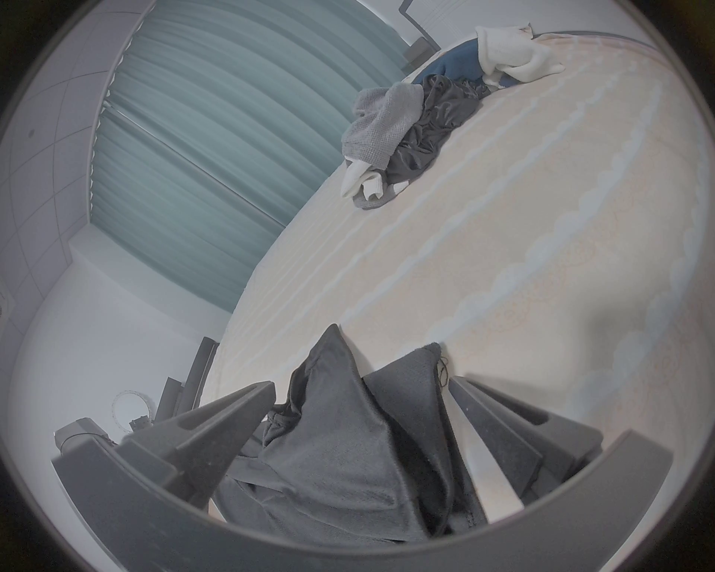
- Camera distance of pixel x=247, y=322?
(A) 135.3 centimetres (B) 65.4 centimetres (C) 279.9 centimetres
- (B) 65.4 centimetres
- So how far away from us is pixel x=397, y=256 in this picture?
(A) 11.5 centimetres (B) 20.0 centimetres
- (B) 20.0 centimetres
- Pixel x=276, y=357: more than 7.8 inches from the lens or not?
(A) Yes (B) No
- (A) Yes
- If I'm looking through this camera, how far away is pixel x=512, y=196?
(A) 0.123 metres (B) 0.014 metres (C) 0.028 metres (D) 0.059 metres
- (A) 0.123 metres
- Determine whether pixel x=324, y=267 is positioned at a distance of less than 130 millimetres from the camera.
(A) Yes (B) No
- (B) No
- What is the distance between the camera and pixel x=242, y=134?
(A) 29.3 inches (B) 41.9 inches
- (B) 41.9 inches
